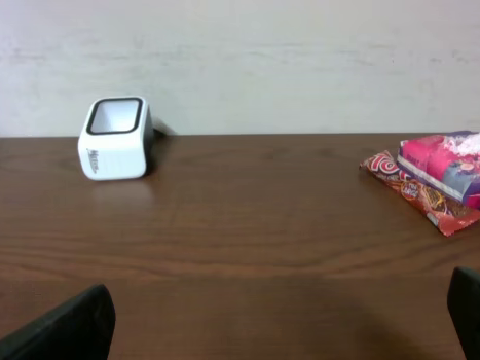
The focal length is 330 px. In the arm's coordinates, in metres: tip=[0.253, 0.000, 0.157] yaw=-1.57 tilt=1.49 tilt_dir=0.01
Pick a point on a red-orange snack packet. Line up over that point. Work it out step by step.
Red-orange snack packet: at (452, 216)
Going straight down, the gripper lands: below the image
Offset right in the image ≈ 0.202 m
Offset up in the image ≈ 0.244 m
Image right, in the arm's axes = (cos(yaw), sin(yaw)) = (cos(-1.57), sin(-1.57)) = (0.001, -1.000)
Image up, in the arm's axes = (-sin(yaw), cos(yaw)) = (1.000, 0.001)
Move = offset right × image right + offset up × image up = 0.202 × (0.001, -1.000) + 0.244 × (1.000, 0.001) = (0.244, -0.202) m
Target = tip + move = (0.253, 0.000) + (0.244, -0.202) = (0.497, -0.202) m
Length of the move = √(0.244² + (-0.202)²) = 0.317 m
Lined up before moving (within 0.02 m)? 0.317 ≥ 0.02, so no
